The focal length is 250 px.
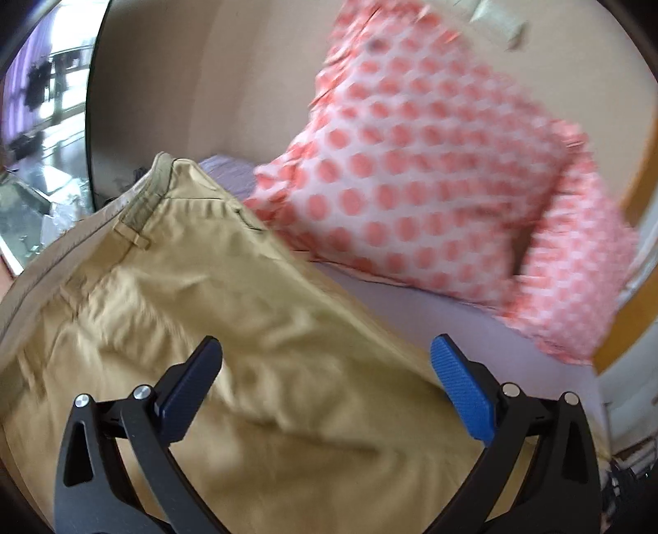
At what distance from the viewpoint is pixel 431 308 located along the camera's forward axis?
1.024 feet

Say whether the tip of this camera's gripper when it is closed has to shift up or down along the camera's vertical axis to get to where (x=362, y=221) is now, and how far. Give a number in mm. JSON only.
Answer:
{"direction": "up", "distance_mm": 87}

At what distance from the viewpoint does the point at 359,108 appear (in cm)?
26.6

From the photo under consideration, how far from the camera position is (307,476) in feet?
0.401

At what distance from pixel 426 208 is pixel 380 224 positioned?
0.063m

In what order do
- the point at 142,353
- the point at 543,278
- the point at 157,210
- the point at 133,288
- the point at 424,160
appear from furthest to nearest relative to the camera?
the point at 543,278, the point at 424,160, the point at 157,210, the point at 133,288, the point at 142,353

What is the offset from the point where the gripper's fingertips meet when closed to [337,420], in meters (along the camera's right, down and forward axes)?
(0.007, 0.073, 0.024)

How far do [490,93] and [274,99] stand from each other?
361mm

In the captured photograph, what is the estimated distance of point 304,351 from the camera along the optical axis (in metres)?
0.197

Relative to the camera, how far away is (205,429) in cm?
11.5

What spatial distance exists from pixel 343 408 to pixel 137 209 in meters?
0.286

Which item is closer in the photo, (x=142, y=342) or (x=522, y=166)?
(x=142, y=342)

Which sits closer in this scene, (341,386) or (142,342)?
(142,342)

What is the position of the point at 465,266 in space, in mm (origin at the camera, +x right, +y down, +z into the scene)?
(186, -1, 305)

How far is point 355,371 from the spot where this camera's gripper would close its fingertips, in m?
0.088

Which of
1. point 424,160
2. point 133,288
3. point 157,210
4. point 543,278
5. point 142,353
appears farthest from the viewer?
point 543,278

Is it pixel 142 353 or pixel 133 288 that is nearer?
pixel 142 353

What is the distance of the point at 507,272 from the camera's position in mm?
343

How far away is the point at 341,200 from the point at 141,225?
0.224 meters

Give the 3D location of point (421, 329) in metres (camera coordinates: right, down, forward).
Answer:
(0.111, 0.073, 0.279)

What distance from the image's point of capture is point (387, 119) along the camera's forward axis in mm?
263

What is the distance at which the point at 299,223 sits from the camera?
0.936 ft

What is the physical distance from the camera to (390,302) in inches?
11.48

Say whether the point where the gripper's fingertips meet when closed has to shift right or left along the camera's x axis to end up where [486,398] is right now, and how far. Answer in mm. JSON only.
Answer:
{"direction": "right", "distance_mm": 51}

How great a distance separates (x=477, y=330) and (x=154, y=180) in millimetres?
491

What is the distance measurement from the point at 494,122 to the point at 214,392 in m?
0.445

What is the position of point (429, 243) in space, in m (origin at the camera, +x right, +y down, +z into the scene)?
(0.123, -0.030, 0.288)
